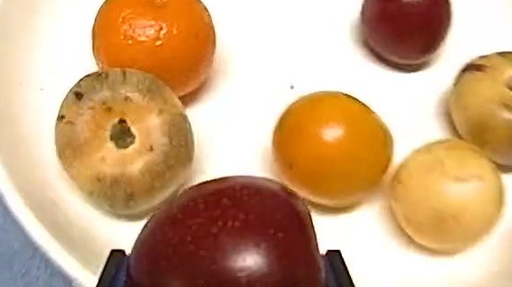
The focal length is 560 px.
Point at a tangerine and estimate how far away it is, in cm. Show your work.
Location: (154, 36)
Edges: (97, 11), (214, 55)
Apparent size = √((214 - 97)² + (55 - 11)²) = 125 px
Physical size ≈ 4.4 cm
Depth = focal length · physical size / apparent size = 560 · 4.4 / 125 = 19.7 cm
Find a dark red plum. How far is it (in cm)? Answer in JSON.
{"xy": [229, 274], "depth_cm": 9.4}
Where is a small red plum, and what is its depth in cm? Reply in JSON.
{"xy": [404, 18], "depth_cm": 20.8}
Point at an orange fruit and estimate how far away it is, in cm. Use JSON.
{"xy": [333, 146], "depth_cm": 16.7}
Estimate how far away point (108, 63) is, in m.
0.19
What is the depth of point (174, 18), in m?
0.19
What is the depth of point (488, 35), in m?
0.24
